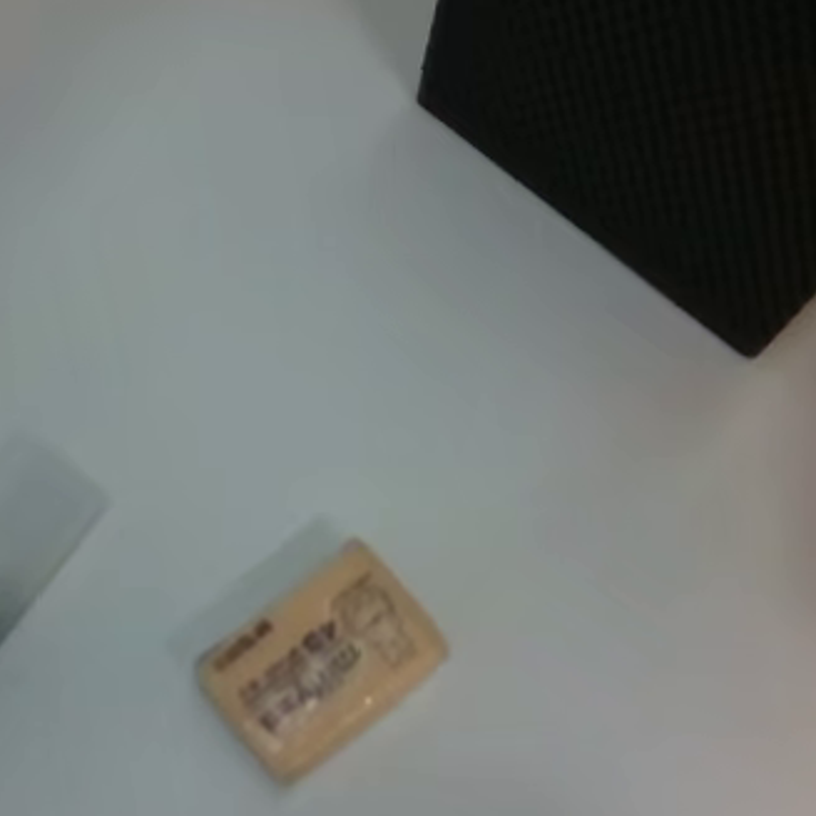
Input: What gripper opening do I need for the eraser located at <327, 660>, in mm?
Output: 23 millimeters.
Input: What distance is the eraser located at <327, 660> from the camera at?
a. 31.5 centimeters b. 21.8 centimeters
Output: b
